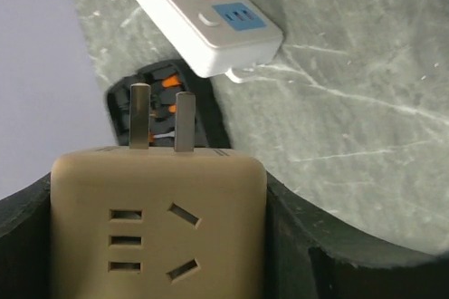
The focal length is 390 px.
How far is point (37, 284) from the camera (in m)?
0.10
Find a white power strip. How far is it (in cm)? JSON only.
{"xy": [224, 36], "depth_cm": 28.1}
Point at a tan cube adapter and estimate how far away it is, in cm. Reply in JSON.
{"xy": [158, 208], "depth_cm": 9.9}
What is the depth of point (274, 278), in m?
0.10
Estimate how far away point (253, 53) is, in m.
0.30
